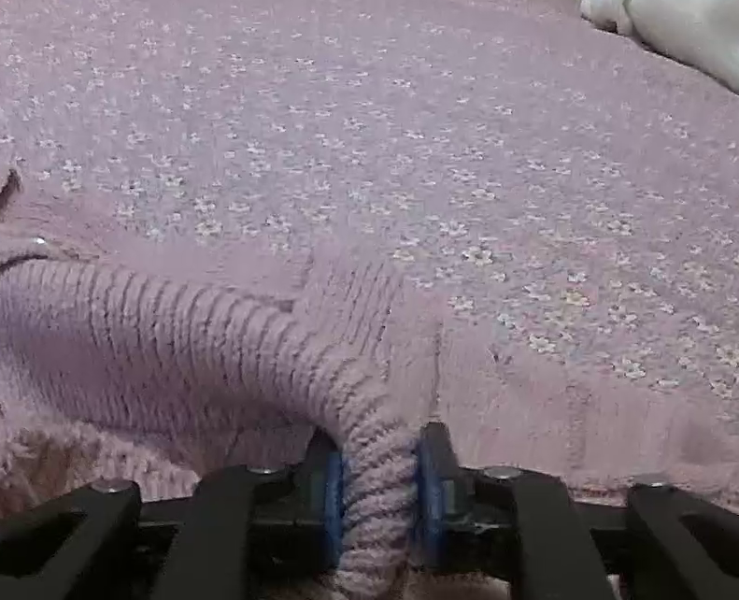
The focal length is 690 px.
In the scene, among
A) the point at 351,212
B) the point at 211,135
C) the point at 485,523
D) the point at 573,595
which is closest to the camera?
the point at 573,595

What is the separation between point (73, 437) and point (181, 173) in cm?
19.6

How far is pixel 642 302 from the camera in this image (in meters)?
0.275

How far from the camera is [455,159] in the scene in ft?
1.225

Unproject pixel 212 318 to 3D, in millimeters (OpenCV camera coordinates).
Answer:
(-29, 3, 129)

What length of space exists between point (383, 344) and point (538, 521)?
0.114m

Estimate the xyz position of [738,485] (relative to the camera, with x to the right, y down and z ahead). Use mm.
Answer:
(94, 49, 158)

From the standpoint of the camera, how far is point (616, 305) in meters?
0.269

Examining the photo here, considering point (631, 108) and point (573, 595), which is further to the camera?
point (631, 108)

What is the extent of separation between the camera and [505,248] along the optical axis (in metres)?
0.295

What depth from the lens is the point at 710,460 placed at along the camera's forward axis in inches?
6.62

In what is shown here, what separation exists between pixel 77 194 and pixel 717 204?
0.352 meters

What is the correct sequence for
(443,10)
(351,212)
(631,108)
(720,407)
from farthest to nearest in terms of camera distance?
(443,10), (631,108), (351,212), (720,407)

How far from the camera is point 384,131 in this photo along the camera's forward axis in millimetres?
390

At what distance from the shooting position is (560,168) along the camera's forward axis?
385 millimetres

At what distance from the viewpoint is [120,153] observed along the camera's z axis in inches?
12.42

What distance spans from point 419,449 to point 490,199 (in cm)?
23.7

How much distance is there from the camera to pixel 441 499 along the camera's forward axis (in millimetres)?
100

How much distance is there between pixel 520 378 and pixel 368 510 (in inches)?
3.56

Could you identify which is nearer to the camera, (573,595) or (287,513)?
(573,595)

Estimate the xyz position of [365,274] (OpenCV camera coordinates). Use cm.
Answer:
(-0.1, -0.9, 24.4)

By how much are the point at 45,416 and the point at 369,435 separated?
72 millimetres

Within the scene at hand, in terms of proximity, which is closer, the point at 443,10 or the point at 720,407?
the point at 720,407
